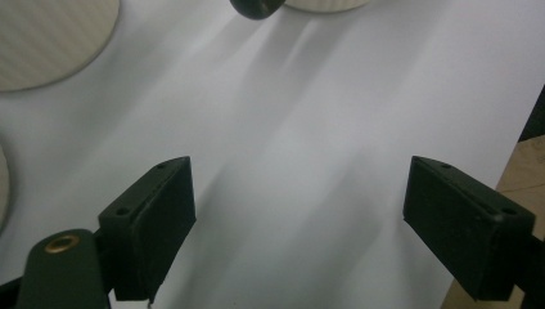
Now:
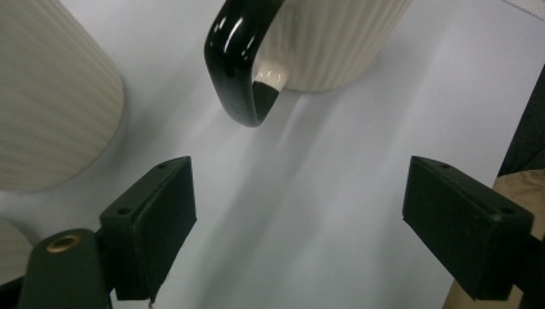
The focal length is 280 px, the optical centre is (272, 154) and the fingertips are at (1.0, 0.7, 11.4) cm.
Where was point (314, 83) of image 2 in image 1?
[325, 2]
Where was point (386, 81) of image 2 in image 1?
[404, 10]
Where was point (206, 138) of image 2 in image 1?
[203, 56]
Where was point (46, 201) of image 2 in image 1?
[26, 110]
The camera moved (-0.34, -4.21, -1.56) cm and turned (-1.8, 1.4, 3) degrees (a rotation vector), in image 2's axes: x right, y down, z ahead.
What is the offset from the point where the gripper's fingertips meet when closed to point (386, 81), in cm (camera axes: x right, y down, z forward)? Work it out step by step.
In image 1: (404, 10)
Lens distortion: small
Corrected for the turn = (404, 10) rotated by (1.8, -1.4, -3) degrees = (390, -6)
Parallax in y = -6 - 81 = -87 px
Pixels from centre = -6 - 154 = -160 px
Depth = (focal length * move down - pixels from centre * move ahead) / parallax = (280 * (-4.21) - (-160) * (-1.56)) / (-87) = (-1178.8 - 249.6) / (-87) = -1428.4 / (-87) = 16.4 cm
Right of the camera = (x - centre x) * depth / focal length = (386 - 272) * 16.4 / 280 = 6.7 cm
Down from the camera = (y - centre y) * depth / focal length = (81 - 154) * 16.4 / 280 = -4.3 cm
From the fingertips = (right, down, depth) - fingertips = (6.7, -4.3, 16.4) - (1.0, 0.7, 11.4) = (5.7, -5.0, 5.0) cm
Is that point where the fingertips would close? no
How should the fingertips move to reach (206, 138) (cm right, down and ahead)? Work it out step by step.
In image 1: (203, 56)
Lens distortion: small
Corrected for the turn = (203, 56) rotated by (1.8, -1.4, -3) degrees = (189, 49)
Parallax in y = 49 - 138 = -89 px
Pixels from centre = 49 - 154 = -105 px
Depth = (focal length * move down - pixels from centre * move ahead) / parallax = (280 * (-4.21) - (-105) * (-1.56)) / (-89) = (-1178.8 - 163.8) / (-89) = -1342.6 / (-89) = 15.1 cm
Right of the camera = (x - centre x) * depth / focal length = (206 - 272) * 15.1 / 280 = -3.6 cm
Down from the camera = (y - centre y) * depth / focal length = (138 - 154) * 15.1 / 280 = -0.9 cm
From the fingertips = (right, down, depth) - fingertips = (-3.6, -0.9, 15.1) - (1.0, 0.7, 11.4) = (-4.6, -1.6, 3.7) cm
Is that point where the fingertips would close? no
